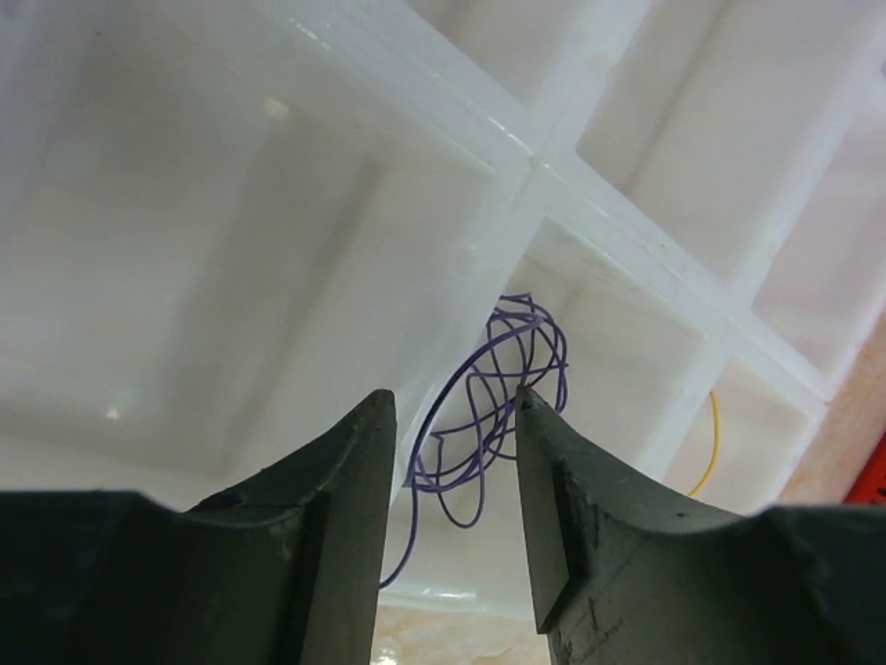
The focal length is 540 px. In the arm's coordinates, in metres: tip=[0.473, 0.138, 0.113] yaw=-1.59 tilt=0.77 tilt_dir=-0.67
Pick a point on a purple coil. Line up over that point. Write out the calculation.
Purple coil: pixel (515, 363)
Spot straight below the gripper: (431, 387)
Offset right in the image ≈ 0.084 m
Offset up in the image ≈ -0.029 m (measured parallel to the ground, though from here the point appears above the landing spot)
Image right, in the arm's axes = (cos(yaw), sin(yaw)) = (cos(-1.59), sin(-1.59)) = (-0.019, -1.000)
Image up, in the arm's axes = (-sin(yaw), cos(yaw)) = (1.000, -0.019)
Move = offset right × image right + offset up × image up = 0.084 × (-0.019, -1.000) + (-0.029) × (1.000, -0.019) = (-0.031, -0.083) m
Target = tip + move = (0.473, 0.138) + (-0.031, -0.083) = (0.442, 0.055) m
Distance to move = √((-0.031)² + (-0.083)²) = 0.089 m
Lined up to begin with (within 0.02 m)? 0.089 ≥ 0.02, so no
